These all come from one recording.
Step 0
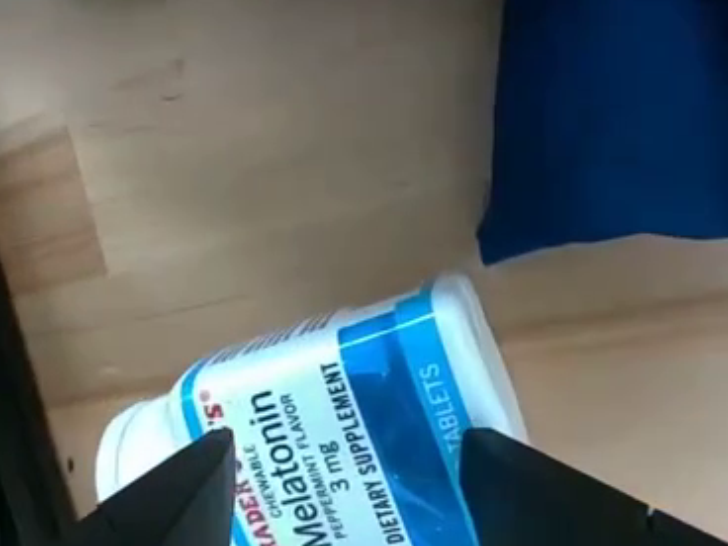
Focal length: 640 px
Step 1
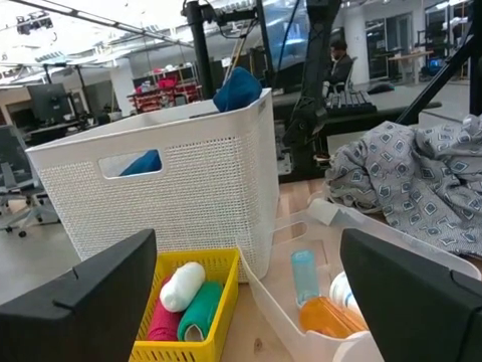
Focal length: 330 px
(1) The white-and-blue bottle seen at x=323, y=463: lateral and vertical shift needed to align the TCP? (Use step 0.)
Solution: 0.2 in to the left; 0.2 in down.
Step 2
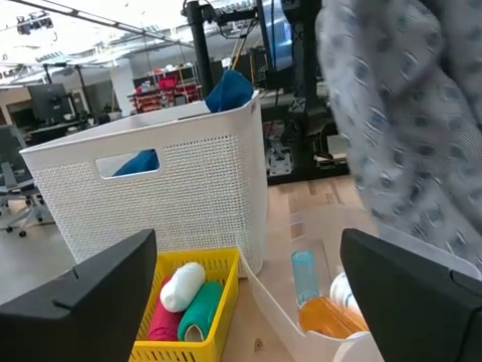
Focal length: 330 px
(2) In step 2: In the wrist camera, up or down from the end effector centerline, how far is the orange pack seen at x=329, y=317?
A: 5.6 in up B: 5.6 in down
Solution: B
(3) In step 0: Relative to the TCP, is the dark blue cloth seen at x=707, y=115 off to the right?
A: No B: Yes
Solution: B
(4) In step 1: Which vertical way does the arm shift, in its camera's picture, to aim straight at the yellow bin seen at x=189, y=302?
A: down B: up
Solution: A
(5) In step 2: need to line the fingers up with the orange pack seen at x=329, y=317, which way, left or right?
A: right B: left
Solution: A
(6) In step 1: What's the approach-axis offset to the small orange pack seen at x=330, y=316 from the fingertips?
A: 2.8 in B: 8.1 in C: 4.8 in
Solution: C
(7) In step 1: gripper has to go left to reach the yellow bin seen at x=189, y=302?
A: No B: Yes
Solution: B
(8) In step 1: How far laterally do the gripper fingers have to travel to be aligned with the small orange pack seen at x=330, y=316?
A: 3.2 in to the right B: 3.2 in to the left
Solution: A
